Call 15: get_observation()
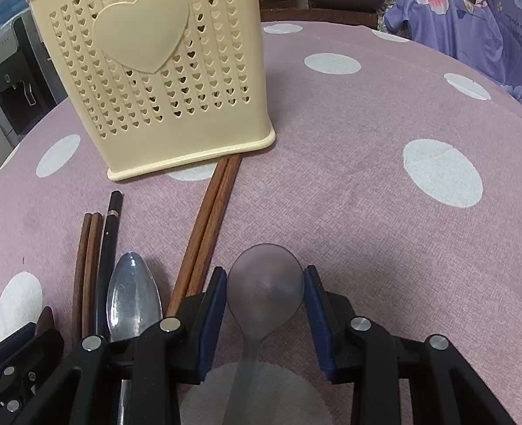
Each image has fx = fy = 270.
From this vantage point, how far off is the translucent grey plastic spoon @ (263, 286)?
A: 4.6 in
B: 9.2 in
A
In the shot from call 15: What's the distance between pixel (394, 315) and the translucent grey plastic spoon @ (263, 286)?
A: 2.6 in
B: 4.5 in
A
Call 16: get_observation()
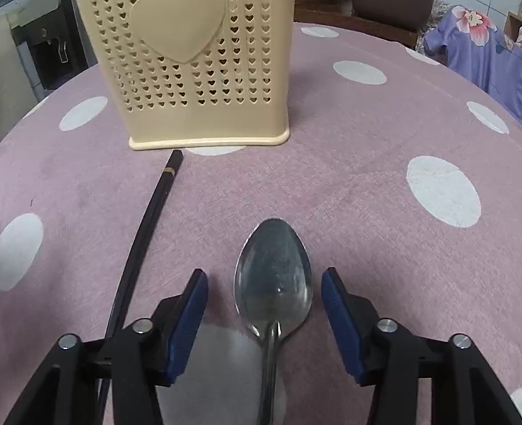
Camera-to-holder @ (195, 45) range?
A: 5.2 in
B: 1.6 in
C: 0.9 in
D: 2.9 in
A
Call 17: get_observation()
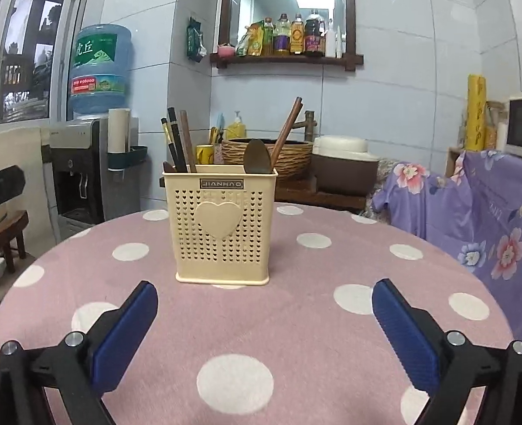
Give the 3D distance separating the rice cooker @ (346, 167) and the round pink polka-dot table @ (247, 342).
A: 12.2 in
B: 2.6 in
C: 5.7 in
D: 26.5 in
D
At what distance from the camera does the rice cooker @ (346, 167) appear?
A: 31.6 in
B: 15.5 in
A
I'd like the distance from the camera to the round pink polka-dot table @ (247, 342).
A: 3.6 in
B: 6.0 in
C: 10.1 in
C
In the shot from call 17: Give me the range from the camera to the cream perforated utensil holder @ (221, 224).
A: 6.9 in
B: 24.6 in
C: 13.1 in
C
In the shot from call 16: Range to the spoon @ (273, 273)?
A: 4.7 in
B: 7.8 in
A
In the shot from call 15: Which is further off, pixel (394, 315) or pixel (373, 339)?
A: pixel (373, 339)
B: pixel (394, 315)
B
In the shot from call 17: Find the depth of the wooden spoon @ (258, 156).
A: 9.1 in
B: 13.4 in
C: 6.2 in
B
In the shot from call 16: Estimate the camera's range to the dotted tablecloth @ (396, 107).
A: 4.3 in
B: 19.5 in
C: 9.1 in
C
